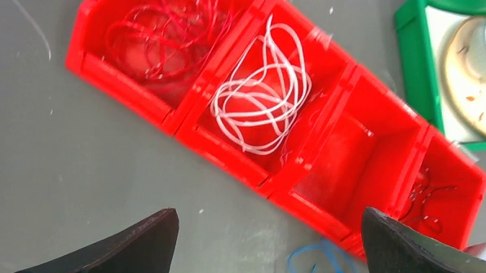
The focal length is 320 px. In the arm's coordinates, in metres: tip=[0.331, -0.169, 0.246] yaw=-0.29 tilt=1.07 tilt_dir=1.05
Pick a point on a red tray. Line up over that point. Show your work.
Red tray: at (245, 170)
Spot straight below the gripper: (193, 222)
Gap right in the picture ≈ 0.046 m
Gap up in the picture ≈ 0.055 m
Picture right, in the arm's axes = (cos(yaw), sin(yaw)) = (cos(-0.29), sin(-0.29)) = (0.958, -0.286)
Picture up, in the arm's axes = (-sin(yaw), cos(yaw)) = (0.286, 0.958)
Move = gap right * picture right + gap up * picture up = 0.046 * (0.958, -0.286) + 0.055 * (0.286, 0.958) = (0.060, 0.040) m
New position = tip + move = (0.331, -0.169) + (0.060, 0.040) = (0.391, -0.129) m
Length of the move = sqrt(0.060^2 + 0.040^2) = 0.072 m
Lined up before the move (within 0.02 m)? 0.072 >= 0.02, so no
